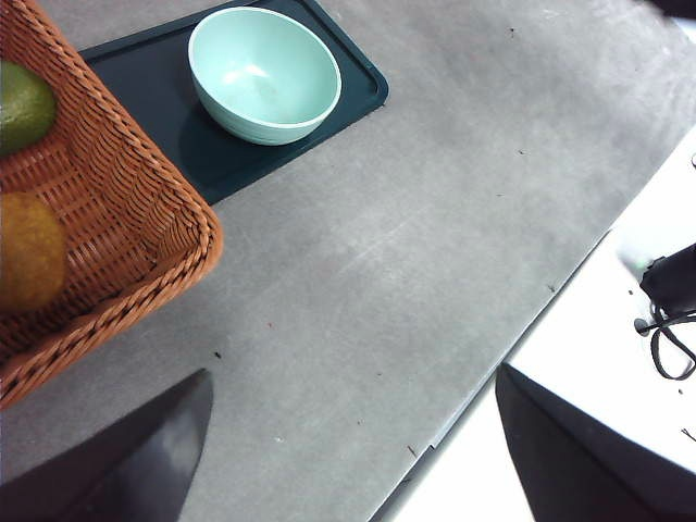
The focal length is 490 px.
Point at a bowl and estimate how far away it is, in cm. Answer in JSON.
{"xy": [266, 76], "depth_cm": 45.1}
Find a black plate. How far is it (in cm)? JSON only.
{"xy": [144, 67], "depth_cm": 41.6}
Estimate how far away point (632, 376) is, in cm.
47.3
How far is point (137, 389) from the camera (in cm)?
31.9
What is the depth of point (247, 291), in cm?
37.1
